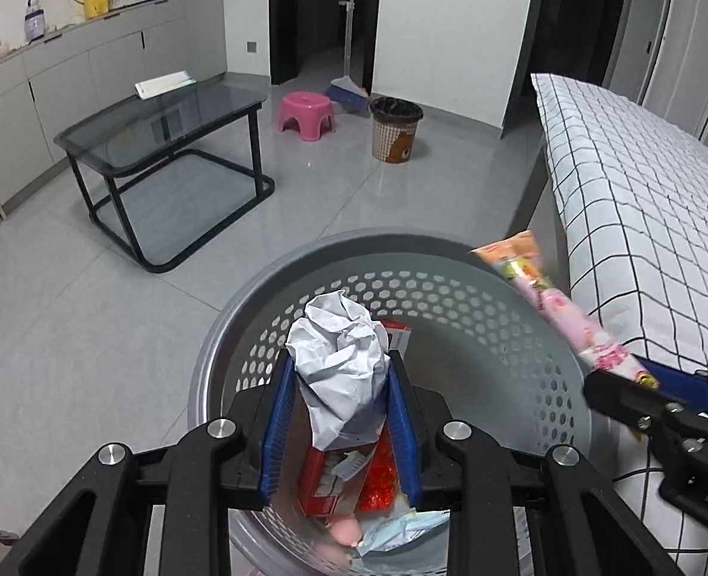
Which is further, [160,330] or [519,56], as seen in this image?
[519,56]

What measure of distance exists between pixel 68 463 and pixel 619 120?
157.3 cm

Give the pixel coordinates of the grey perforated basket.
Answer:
(529, 339)

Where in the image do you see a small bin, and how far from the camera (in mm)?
(395,128), 1589 mm

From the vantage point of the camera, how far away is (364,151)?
5.911 ft

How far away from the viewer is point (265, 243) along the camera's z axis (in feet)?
4.26

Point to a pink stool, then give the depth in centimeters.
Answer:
(306, 110), 173.6 centimeters

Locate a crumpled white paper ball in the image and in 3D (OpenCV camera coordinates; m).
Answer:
[339,364], at (-0.004, 0.024, 0.112)

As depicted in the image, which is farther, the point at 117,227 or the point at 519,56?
the point at 519,56

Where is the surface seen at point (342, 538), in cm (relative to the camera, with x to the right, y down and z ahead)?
(-1.0, 26.8, 32.4)

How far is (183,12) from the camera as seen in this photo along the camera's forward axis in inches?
70.54

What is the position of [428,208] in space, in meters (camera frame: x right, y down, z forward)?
(0.320, -0.336, 1.516)

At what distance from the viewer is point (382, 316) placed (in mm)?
336

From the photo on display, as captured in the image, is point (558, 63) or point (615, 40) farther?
point (558, 63)

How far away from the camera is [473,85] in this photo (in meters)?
1.97

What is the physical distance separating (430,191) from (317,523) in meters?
1.50

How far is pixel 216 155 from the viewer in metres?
1.70

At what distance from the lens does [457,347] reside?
1.111 feet

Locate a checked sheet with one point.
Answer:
(667, 227)

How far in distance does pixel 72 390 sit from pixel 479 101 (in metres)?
2.55

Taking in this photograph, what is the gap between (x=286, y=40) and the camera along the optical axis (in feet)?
7.51

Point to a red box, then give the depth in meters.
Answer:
(332, 484), 0.314 meters

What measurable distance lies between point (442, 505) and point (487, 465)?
0.043 feet
